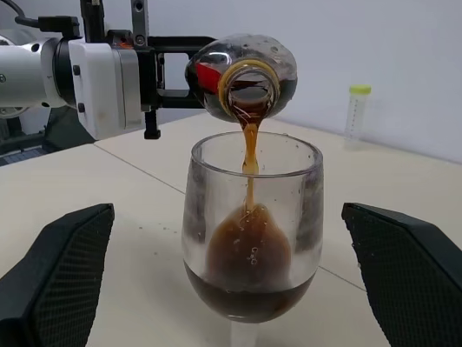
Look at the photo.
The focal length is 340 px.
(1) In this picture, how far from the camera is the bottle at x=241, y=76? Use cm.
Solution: Maybe 16 cm.
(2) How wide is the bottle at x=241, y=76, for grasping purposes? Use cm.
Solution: Just about 5 cm.
